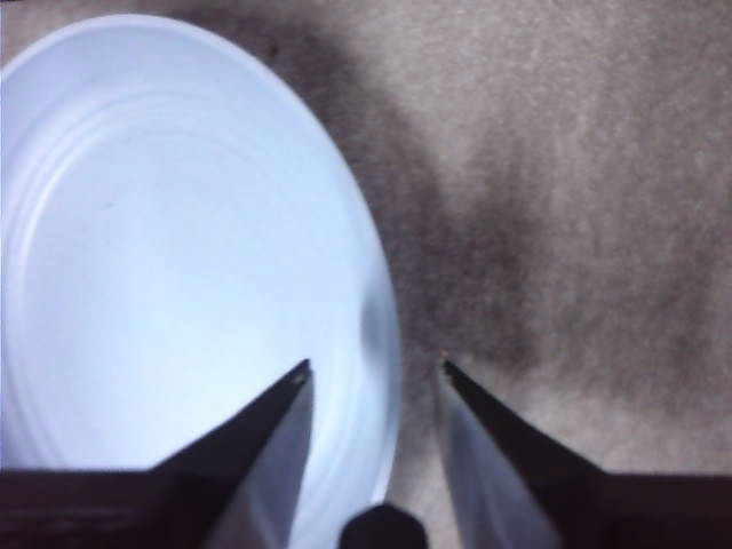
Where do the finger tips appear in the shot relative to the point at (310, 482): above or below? above
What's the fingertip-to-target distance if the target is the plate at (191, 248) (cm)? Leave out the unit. 8.3
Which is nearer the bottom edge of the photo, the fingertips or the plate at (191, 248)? the fingertips
